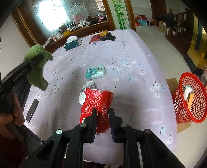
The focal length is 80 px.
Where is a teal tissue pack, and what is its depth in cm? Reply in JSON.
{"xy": [95, 71], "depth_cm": 31.0}
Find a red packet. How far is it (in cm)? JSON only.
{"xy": [95, 38], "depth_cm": 53.6}
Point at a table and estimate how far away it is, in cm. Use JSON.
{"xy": [129, 62], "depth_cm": 31.8}
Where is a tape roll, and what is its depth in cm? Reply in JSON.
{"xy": [104, 32], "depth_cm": 52.1}
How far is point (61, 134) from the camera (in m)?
0.059
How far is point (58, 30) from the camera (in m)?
0.828
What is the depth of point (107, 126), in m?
0.108
